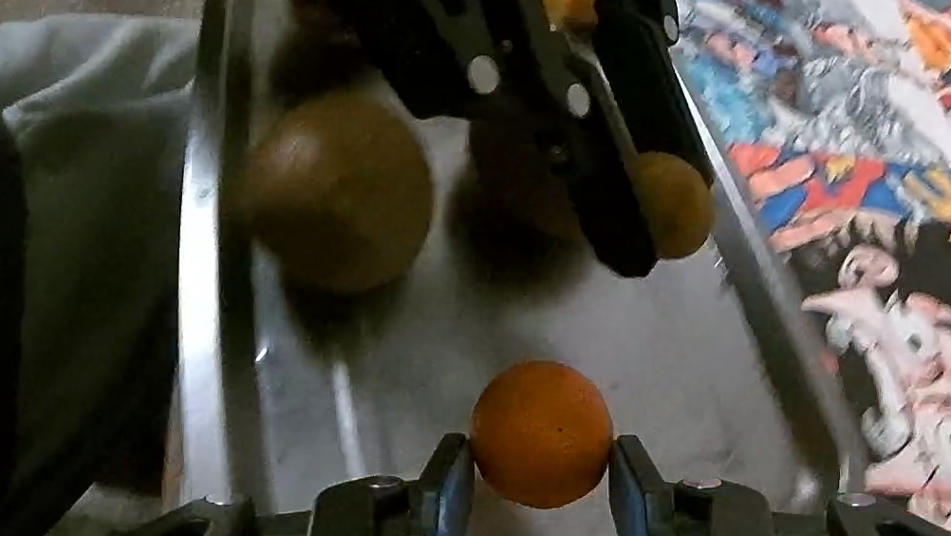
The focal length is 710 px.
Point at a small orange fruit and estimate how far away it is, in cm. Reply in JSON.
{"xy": [541, 428], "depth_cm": 14.3}
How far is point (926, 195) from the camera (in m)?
0.32
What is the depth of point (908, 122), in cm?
36.6
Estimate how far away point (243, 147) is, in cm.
22.8
